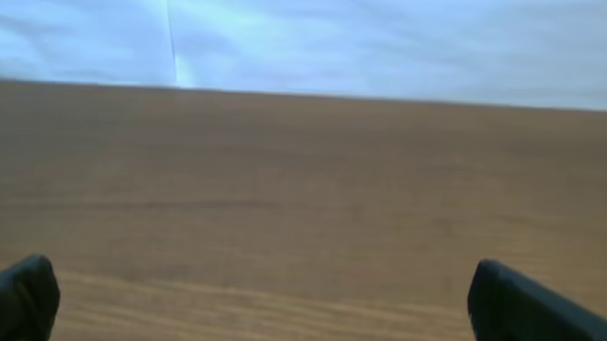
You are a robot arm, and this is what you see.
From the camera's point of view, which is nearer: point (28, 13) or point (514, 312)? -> Point (514, 312).
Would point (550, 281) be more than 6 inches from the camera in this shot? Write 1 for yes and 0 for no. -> 1
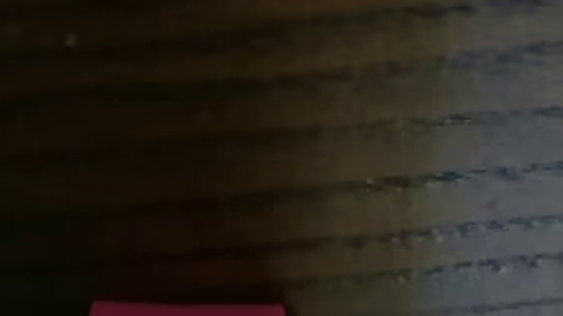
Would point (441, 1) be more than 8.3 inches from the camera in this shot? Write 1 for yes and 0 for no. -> 0
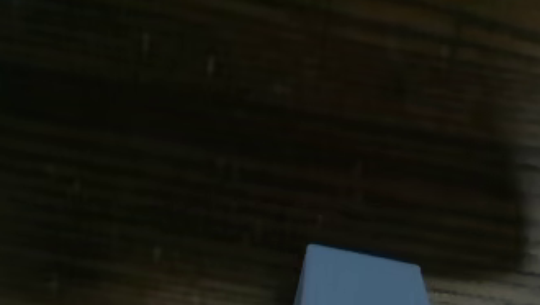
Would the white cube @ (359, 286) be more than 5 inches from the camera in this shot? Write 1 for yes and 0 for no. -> 0
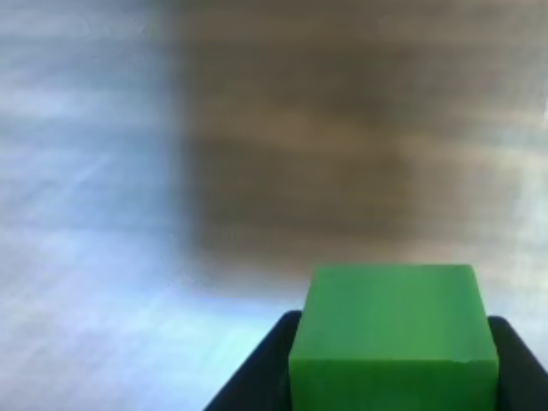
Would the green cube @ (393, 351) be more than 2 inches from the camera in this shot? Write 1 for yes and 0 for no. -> 1
